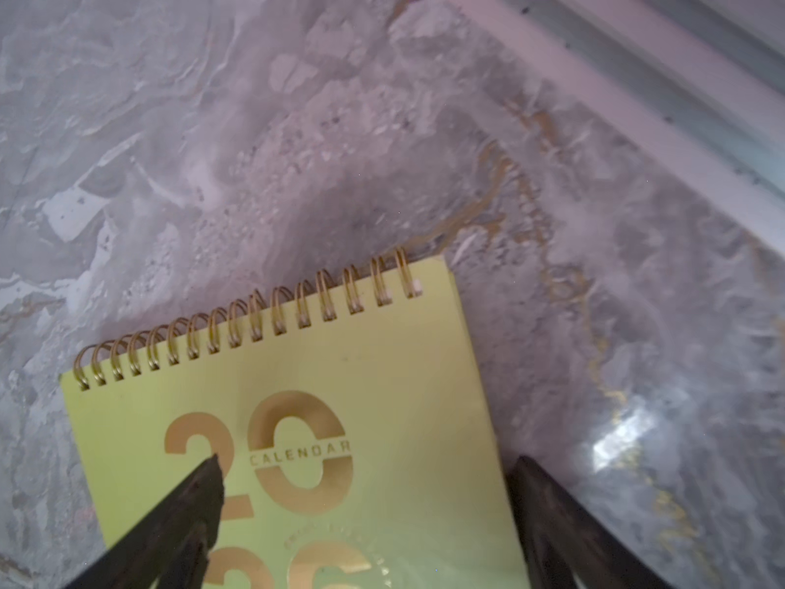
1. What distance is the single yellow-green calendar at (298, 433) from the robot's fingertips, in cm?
The gap is 2.3 cm.
